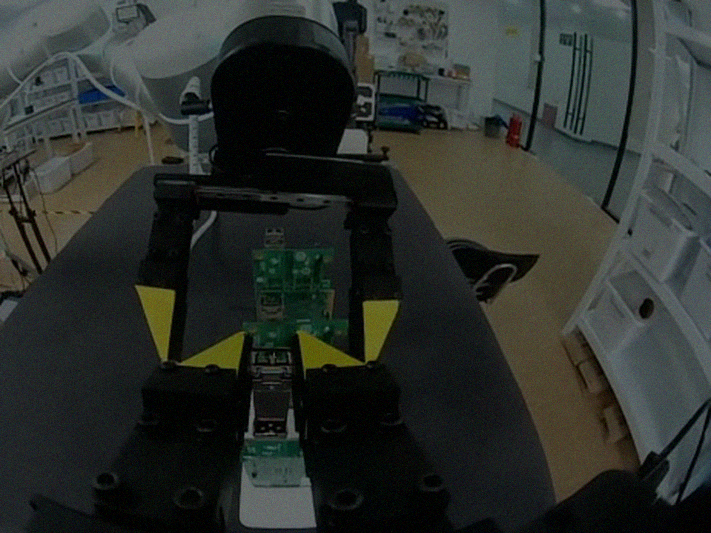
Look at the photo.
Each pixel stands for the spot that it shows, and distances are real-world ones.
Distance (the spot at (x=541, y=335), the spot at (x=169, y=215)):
1.675 m.
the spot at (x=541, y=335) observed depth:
1.405 m.
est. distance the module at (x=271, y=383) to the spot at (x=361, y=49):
3.477 m.
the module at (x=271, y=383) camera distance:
0.112 m.
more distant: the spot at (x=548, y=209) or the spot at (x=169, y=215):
The spot at (x=548, y=209).
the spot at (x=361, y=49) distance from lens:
2.785 m.
